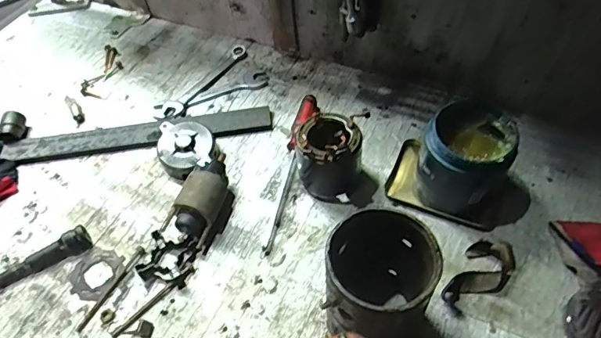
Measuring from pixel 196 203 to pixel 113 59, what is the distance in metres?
0.366

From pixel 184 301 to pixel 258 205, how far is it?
0.457ft

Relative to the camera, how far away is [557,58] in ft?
1.818

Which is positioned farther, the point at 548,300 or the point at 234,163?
the point at 234,163

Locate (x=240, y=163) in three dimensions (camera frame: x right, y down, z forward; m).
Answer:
(-0.077, -0.008, 0.600)

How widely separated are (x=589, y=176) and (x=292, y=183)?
0.359 metres

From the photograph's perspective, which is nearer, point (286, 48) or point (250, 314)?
point (250, 314)

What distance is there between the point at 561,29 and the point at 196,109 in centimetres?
47.1

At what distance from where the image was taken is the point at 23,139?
64.6 cm

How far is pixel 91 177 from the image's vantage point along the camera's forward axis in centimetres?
60.3

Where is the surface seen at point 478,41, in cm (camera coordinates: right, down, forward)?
(22.2, -15.9, 57.9)

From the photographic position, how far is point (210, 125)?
2.083 ft

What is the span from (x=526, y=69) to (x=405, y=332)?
1.219ft

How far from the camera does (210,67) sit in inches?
28.22

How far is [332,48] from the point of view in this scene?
0.690 m

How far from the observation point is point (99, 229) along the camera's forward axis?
55.4 cm

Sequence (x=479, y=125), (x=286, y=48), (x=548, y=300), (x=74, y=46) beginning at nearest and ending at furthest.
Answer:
(x=548, y=300) → (x=479, y=125) → (x=286, y=48) → (x=74, y=46)

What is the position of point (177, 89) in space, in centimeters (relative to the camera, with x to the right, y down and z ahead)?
(-18.4, -11.8, 69.0)

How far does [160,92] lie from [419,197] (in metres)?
0.409

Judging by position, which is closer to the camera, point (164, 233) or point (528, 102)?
point (164, 233)

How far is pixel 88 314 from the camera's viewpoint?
487mm

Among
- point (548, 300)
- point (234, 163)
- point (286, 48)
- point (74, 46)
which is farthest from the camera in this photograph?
point (74, 46)

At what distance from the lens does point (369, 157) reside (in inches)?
23.40
